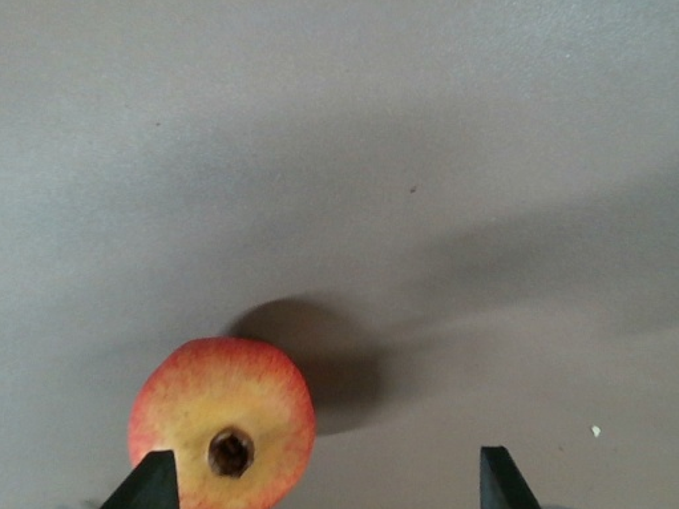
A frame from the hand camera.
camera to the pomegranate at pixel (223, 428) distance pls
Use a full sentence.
Relative to the camera, the pomegranate at pixel (223, 428) sits at a depth of 7.9 inches.

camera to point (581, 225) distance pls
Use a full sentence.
Relative to the camera, point (581, 225) sits at a depth of 8.1 inches.

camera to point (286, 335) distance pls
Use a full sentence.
Relative to the camera, point (286, 335) sits at a depth of 9.8 inches.

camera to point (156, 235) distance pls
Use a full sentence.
Relative to the camera, point (156, 235) sits at a depth of 9.7 inches.

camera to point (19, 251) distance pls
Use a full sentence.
Relative to the camera, point (19, 251) sits at a depth of 10.3 inches.

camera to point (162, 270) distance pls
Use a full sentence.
Relative to the camera, point (162, 270) sits at a depth of 9.9 inches.

